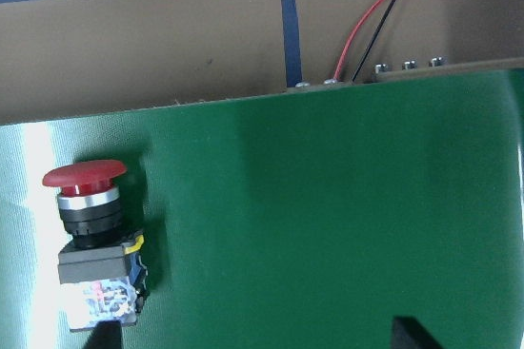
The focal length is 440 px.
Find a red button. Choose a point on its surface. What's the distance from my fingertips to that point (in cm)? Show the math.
Where the fingertips would meet: at (253, 328), depth: about 16.0 cm
Red button: at (87, 178), depth: about 21.2 cm
Ahead = object depth - fingertip depth = 21.2 - 16.0 = 5.2 cm
Right of the fingertips: about -7.6 cm
Down from the fingertips: about -5.3 cm
Straight-line distance = sqrt(ahead^2 + right^2 + down^2) = sqrt(5.2^2 + (-7.6)^2 + (-5.3)^2) = 10.6 cm
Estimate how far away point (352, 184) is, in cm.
22.8
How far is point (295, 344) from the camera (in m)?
0.23
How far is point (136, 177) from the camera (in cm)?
23.3
